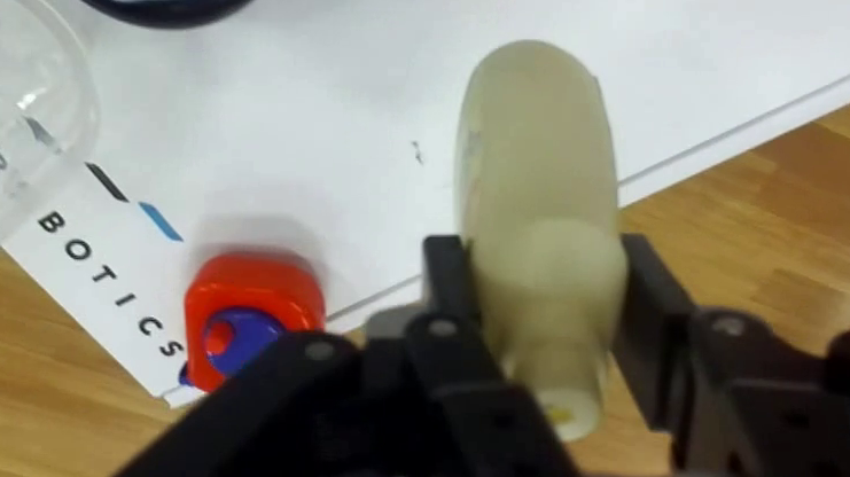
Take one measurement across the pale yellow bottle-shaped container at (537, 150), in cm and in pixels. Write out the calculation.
True span ≈ 2.8 cm
Opposite edges: (468, 250), (620, 233)
Apparent span = sqrt((620 - 468)^2 + (250 - 233)^2) = 153 px
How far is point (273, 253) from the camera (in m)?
0.335
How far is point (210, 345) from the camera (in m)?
0.318
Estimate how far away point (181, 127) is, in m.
0.306
